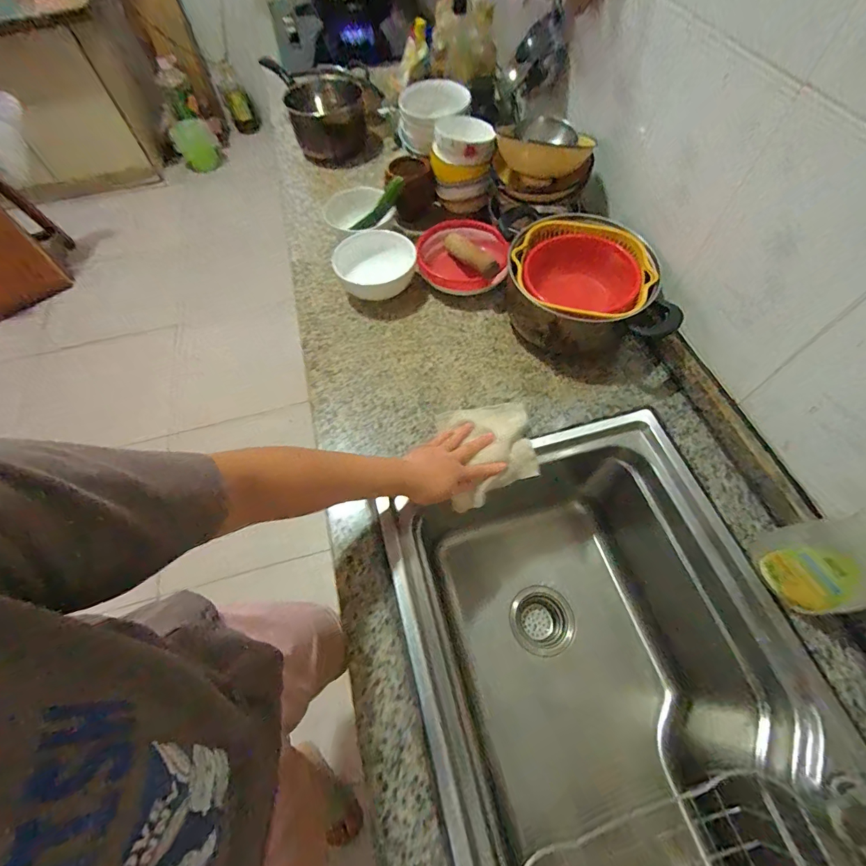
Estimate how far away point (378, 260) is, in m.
0.734
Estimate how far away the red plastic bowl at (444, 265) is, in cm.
78.3
